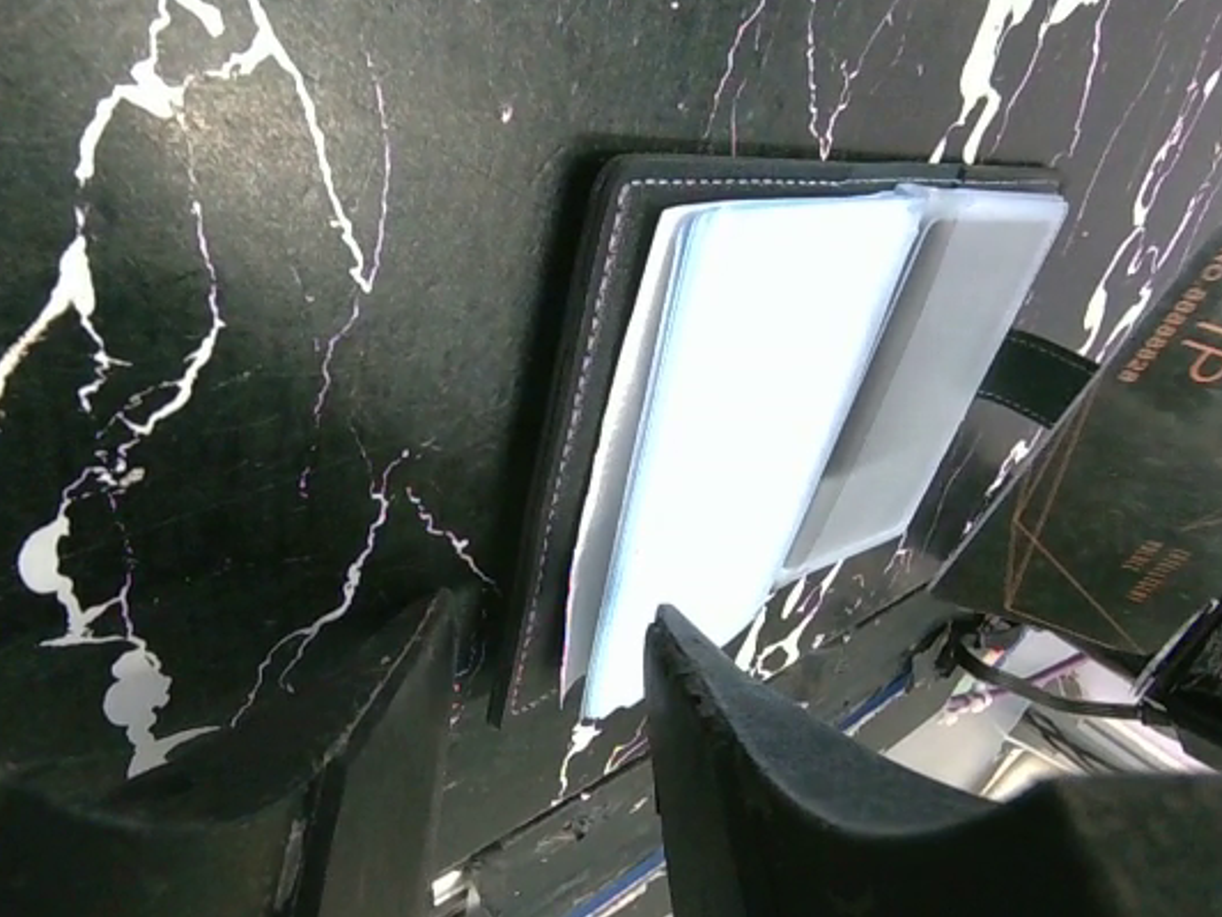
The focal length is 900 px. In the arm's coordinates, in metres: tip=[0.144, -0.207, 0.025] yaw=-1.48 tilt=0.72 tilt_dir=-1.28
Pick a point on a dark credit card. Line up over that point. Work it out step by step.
Dark credit card: pixel (1158, 495)
Where the gripper would land: (517, 590)
Gap right in the image ≈ 0.104 m
Gap up in the image ≈ 0.004 m
Image right, in the arm's axes = (cos(yaw), sin(yaw)) = (cos(-1.48), sin(-1.48)) = (0.091, -0.996)
Image up, in the arm's axes = (-sin(yaw), cos(yaw)) = (0.996, 0.091)
Move = gap right · image right + gap up · image up = 0.104 · (0.091, -0.996) + 0.004 · (0.996, 0.091) = (0.013, -0.103) m
Goal = tip + move = (0.144, -0.207) + (0.013, -0.103) = (0.157, -0.310) m
Distance to move = √(0.013² + (-0.103)²) = 0.104 m
Already lined up (within 0.02 m)? 0.104 ≥ 0.02, so no
